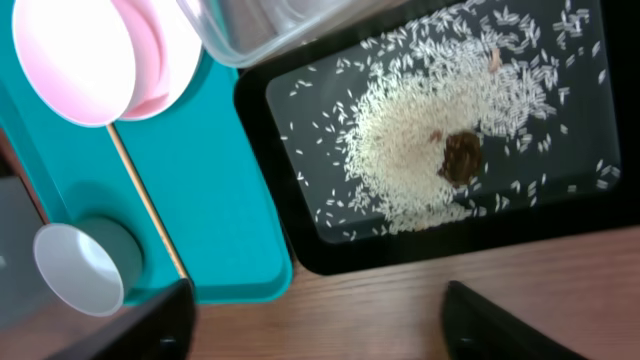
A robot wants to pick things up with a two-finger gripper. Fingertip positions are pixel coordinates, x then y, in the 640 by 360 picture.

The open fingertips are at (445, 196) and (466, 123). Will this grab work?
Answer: Yes

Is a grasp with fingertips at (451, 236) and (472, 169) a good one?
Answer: No

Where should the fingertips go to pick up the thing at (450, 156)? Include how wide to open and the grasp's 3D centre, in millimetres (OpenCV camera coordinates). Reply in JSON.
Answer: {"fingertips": [[421, 171], [494, 141]], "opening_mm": 59, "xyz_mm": [112, -17, 260]}

